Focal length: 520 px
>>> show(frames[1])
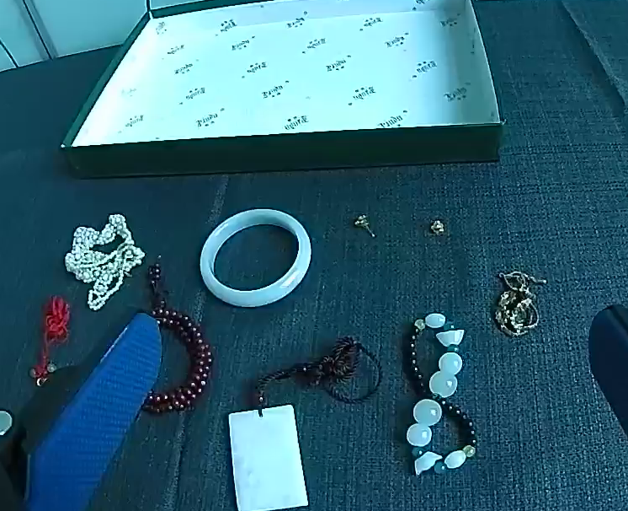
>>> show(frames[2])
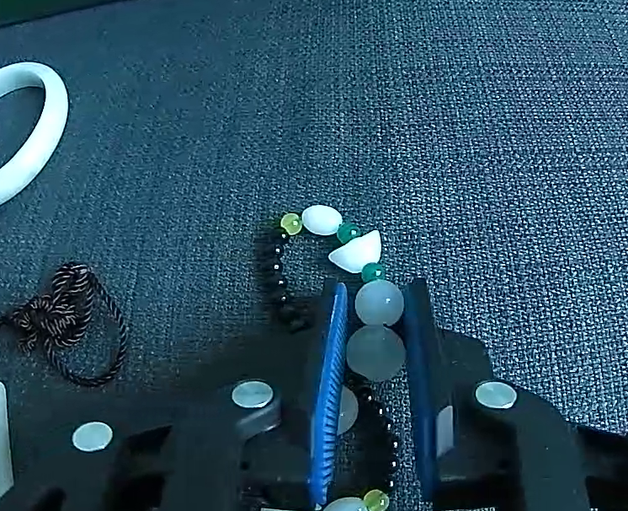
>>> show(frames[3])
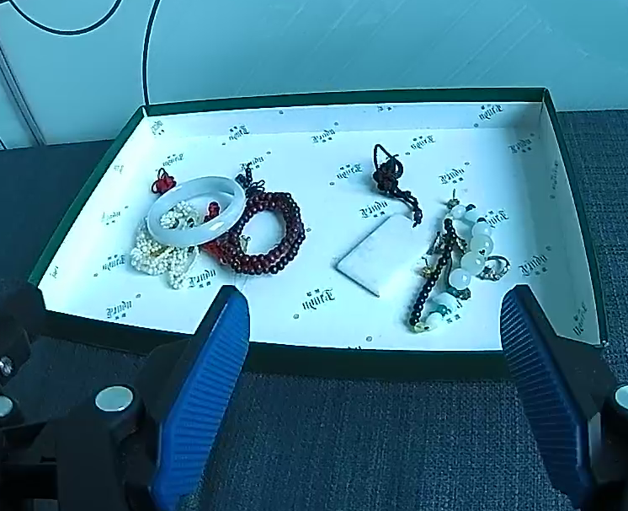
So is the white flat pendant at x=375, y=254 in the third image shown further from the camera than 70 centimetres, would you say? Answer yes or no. No.
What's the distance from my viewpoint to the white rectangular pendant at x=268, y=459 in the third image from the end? It's roughly 24.9 centimetres from the lens.
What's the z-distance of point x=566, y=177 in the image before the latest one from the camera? It's 14.1 centimetres away.
